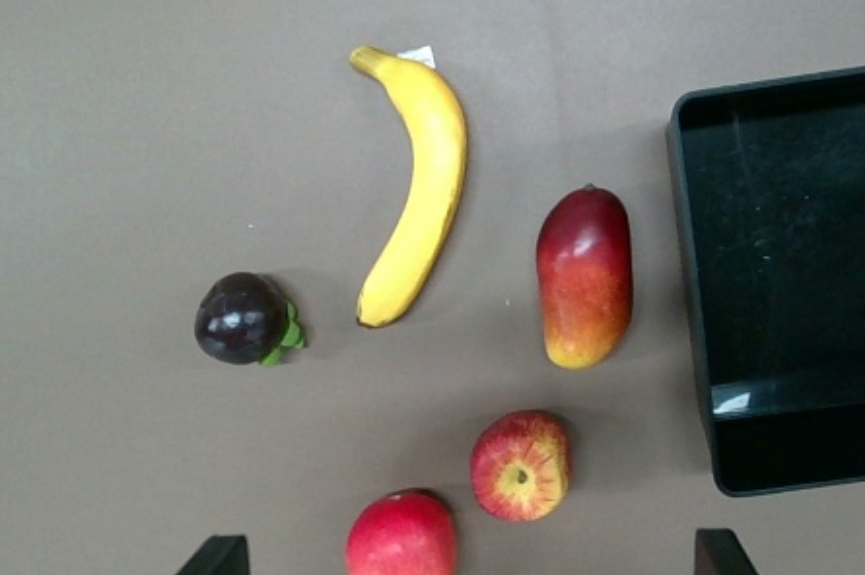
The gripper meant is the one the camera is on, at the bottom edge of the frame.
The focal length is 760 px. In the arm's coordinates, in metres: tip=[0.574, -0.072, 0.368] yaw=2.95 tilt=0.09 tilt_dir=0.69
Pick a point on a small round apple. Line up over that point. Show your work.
Small round apple: at (521, 455)
Going straight down, the gripper lands at: (538, 279)
Gap right in the image: about -0.012 m
Gap up in the image: about -0.113 m
Image right, in the arm's axes = (cos(yaw), sin(yaw)) = (cos(2.95), sin(2.95)) = (-0.982, 0.190)
Image up, in the arm's axes = (-sin(yaw), cos(yaw)) = (-0.190, -0.982)
Move = gap right * image right + gap up * image up = -0.012 * (-0.982, 0.190) + (-0.113) * (-0.190, -0.982) = (0.033, 0.109) m
Goal = tip + move = (0.574, -0.072) + (0.033, 0.109) = (0.607, 0.037) m
Distance to move = sqrt(0.033^2 + 0.109^2) = 0.114 m
Lined up before moving (within 0.02 m)? 0.114 >= 0.02, so no
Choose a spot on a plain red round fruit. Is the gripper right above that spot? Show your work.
Plain red round fruit: at (399, 542)
Going straight down, the gripper lands at: (538, 279)
Gap right in the image: about -0.095 m
Gap up in the image: about -0.174 m
Image right, in the arm's axes = (cos(yaw), sin(yaw)) = (cos(2.95), sin(2.95)) = (-0.982, 0.190)
Image up, in the arm's axes = (-sin(yaw), cos(yaw)) = (-0.190, -0.982)
Move = gap right * image right + gap up * image up = -0.095 * (-0.982, 0.190) + (-0.174) * (-0.190, -0.982) = (0.126, 0.153) m
Goal = tip + move = (0.574, -0.072) + (0.126, 0.153) = (0.700, 0.081) m
Distance to move = sqrt(0.126^2 + 0.153^2) = 0.198 m
Lined up (within 0.02 m)? 0.198 >= 0.02, so no
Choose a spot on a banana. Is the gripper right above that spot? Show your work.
Banana: at (422, 96)
Going straight down, the gripper lands at: (538, 279)
Gap right in the image: about -0.073 m
Gap up in the image: about 0.121 m
Image right, in the arm's axes = (cos(yaw), sin(yaw)) = (cos(2.95), sin(2.95)) = (-0.982, 0.190)
Image up, in the arm's axes = (-sin(yaw), cos(yaw)) = (-0.190, -0.982)
Move = gap right * image right + gap up * image up = -0.073 * (-0.982, 0.190) + 0.121 * (-0.190, -0.982) = (0.049, -0.133) m
Goal = tip + move = (0.574, -0.072) + (0.049, -0.133) = (0.623, -0.205) m
Distance to move = sqrt(0.049^2 + (-0.133)^2) = 0.142 m
Lined up (within 0.02 m)? 0.142 >= 0.02, so no
